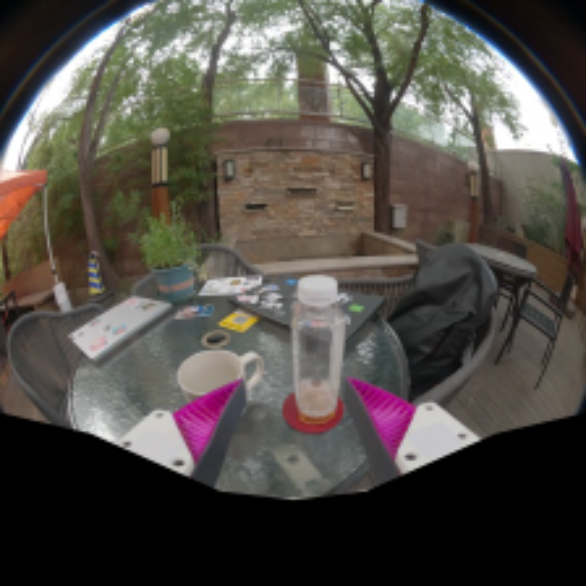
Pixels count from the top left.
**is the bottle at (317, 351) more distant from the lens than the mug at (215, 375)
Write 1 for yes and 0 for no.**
0

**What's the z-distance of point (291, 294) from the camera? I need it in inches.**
Around 25.0 in.

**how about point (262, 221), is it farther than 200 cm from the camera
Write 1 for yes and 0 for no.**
1

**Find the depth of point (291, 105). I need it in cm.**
Around 289.8 cm.

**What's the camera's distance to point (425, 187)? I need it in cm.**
Around 393.1 cm.

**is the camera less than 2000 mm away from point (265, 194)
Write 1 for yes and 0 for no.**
0

